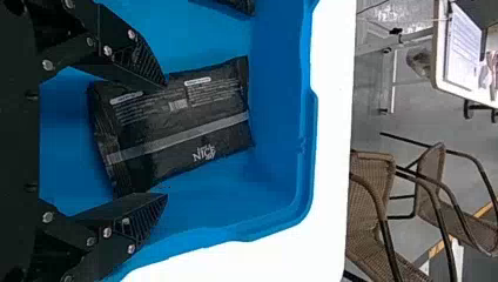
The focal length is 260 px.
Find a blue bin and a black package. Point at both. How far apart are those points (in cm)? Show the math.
Blue bin: at (241, 199), depth ≈ 23.2 cm
Black package: at (165, 131), depth ≈ 19.5 cm
Difference across the image ≈ 8.3 cm
Depth difference = 23.2 − 19.5 = 3.7 cm
Distance = √(difference across the image² + depth difference²) = √(8.3² + 3.7²) = 9.1 cm
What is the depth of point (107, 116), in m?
0.178
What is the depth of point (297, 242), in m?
0.355
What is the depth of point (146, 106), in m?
0.188
